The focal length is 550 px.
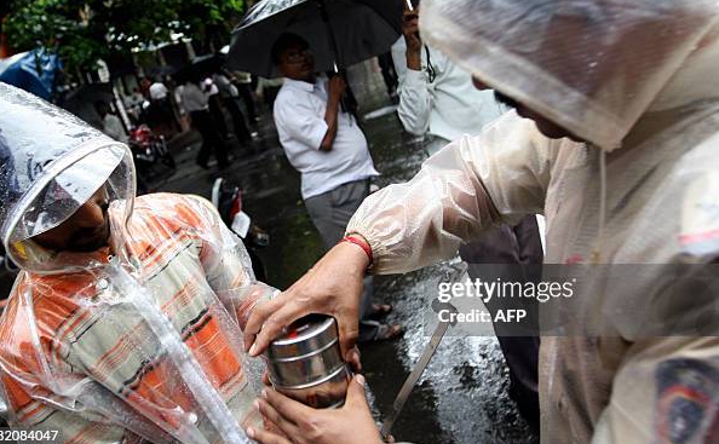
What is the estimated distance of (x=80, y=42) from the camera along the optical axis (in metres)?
7.94

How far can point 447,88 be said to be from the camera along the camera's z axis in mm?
2956

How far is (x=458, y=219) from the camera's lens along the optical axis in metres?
1.47

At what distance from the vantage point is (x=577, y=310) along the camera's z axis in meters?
1.07

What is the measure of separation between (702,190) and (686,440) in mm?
355

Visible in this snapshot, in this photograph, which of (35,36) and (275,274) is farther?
(35,36)

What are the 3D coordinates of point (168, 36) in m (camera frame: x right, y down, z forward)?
(-2.96, -2.88, 8.60)

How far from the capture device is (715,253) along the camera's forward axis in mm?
759

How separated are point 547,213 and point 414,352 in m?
2.57

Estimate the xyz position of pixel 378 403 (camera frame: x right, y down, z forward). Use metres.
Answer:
(0.11, 1.10, 3.36)

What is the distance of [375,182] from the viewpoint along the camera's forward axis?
264 inches

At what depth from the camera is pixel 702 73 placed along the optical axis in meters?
0.86

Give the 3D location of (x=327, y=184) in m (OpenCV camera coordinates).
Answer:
(-0.21, -0.25, 3.62)

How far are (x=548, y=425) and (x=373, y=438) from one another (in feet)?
1.43

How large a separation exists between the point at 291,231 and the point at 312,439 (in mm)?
5326

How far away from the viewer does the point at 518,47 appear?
871 mm

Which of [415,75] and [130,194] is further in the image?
[415,75]

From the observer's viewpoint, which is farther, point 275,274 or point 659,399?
point 275,274

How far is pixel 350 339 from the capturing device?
129cm

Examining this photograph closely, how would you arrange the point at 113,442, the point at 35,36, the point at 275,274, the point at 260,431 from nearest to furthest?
the point at 260,431 → the point at 113,442 → the point at 275,274 → the point at 35,36

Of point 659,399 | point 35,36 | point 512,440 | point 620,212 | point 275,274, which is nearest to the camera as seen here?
point 659,399

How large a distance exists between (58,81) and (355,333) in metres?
10.9

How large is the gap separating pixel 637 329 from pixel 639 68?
1.35 ft
